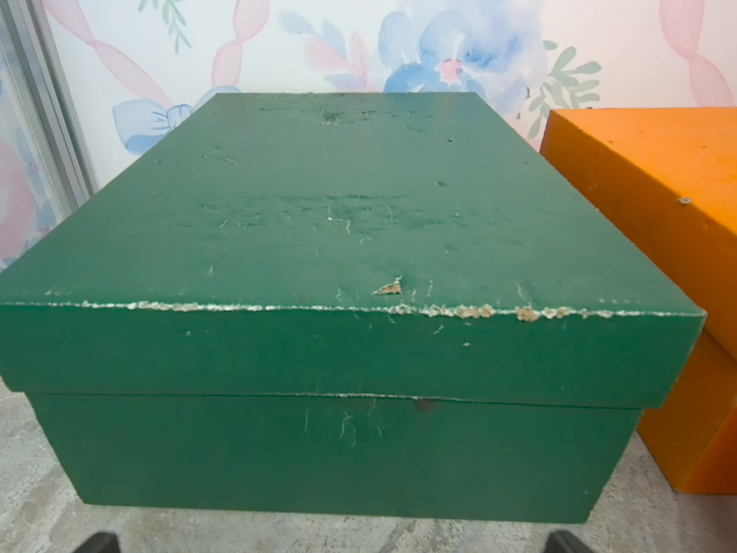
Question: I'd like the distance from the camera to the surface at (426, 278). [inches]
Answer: Approximately 6.2 in.

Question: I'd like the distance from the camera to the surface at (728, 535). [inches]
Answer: Approximately 8.2 in.

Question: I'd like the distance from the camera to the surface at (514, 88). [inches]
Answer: Approximately 17.2 in.

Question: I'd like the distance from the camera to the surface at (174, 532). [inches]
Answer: Approximately 7.7 in.

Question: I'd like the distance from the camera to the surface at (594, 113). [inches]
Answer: Approximately 14.0 in.

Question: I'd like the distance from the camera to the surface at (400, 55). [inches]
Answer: Approximately 16.6 in.

